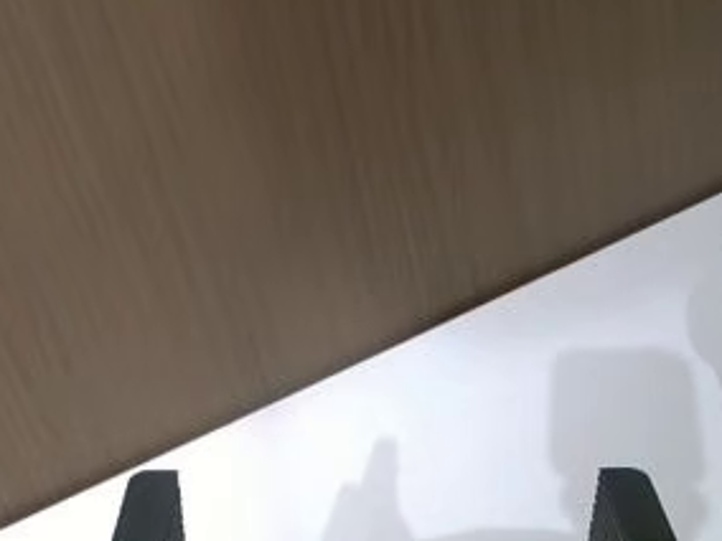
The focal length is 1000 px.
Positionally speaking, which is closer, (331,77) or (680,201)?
(331,77)

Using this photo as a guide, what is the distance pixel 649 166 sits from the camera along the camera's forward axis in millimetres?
474

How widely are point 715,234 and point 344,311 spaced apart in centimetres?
17.3

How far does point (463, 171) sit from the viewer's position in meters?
0.424

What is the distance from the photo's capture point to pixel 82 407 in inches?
14.95

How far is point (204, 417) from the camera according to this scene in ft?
1.334

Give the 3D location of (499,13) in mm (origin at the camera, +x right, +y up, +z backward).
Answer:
(55, 103, -404)

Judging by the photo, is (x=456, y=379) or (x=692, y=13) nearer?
(x=456, y=379)

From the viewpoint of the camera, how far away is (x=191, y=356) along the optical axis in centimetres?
39.4

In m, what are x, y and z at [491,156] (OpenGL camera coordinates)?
(0.056, 0.048, -0.428)

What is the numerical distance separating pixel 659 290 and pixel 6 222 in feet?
0.848

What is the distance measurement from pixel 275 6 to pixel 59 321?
138 millimetres

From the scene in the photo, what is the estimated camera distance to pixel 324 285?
41.1cm

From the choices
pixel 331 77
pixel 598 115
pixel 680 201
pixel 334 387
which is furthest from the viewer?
pixel 680 201

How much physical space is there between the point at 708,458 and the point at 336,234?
16.5 centimetres

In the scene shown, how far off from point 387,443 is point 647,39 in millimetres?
216

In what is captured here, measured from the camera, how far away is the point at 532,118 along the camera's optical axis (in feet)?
1.415

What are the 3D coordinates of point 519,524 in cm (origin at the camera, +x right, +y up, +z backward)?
(5.0, -8.0, -31.4)

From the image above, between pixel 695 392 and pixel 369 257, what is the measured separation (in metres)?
0.139

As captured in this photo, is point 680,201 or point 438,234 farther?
point 680,201

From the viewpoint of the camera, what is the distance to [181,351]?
1.283ft

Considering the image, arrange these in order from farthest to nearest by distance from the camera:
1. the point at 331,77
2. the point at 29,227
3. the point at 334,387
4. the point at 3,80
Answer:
the point at 334,387 → the point at 331,77 → the point at 29,227 → the point at 3,80

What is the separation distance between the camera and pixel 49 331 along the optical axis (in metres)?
0.362
